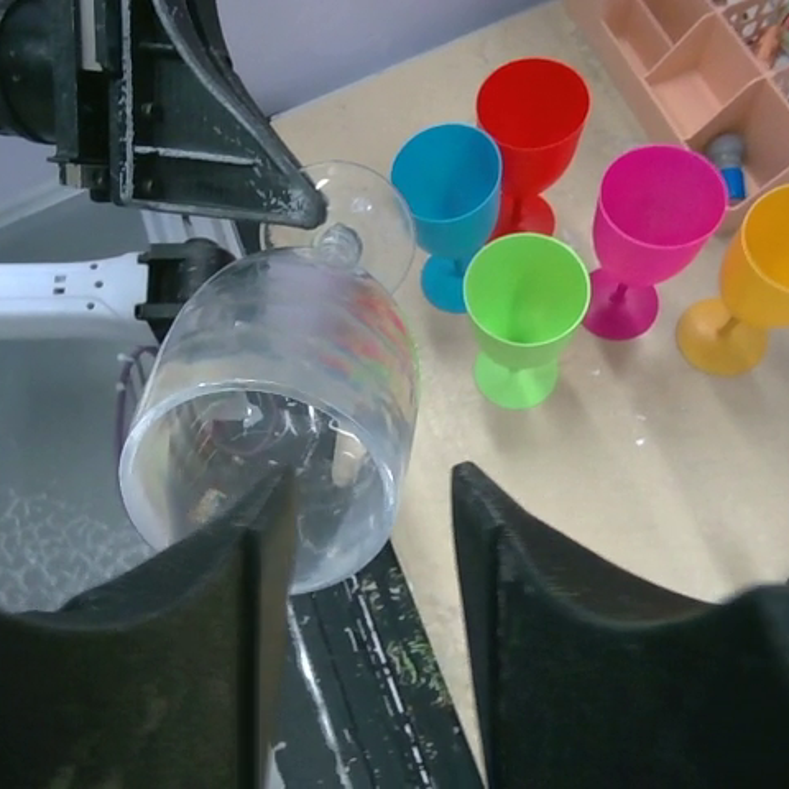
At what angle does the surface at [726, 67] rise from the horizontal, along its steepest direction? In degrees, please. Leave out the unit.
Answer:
88
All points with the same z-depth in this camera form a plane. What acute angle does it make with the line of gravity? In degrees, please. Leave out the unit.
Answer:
71
